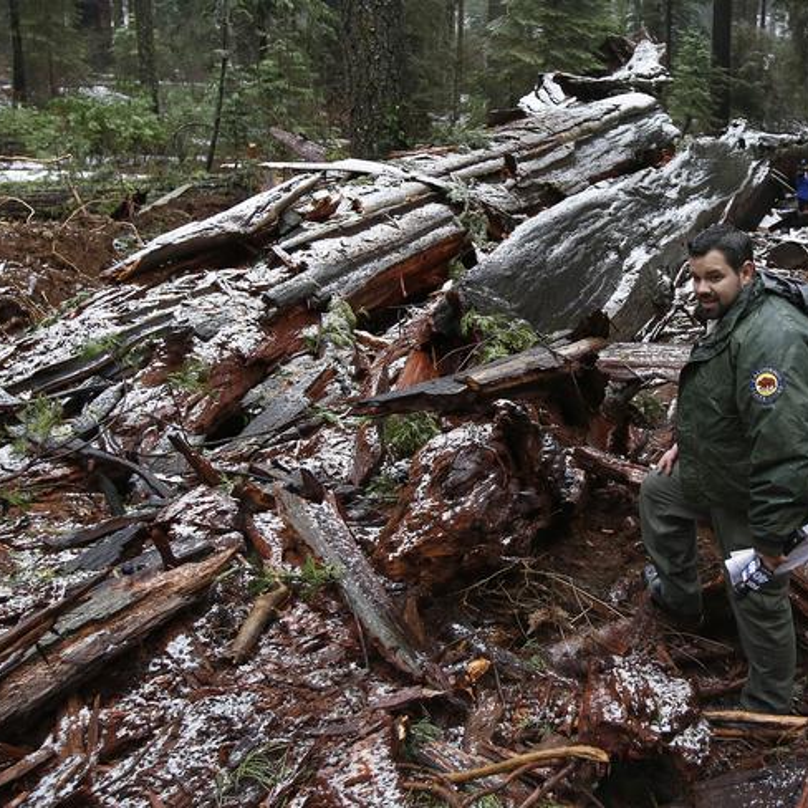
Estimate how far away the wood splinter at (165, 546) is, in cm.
376.6
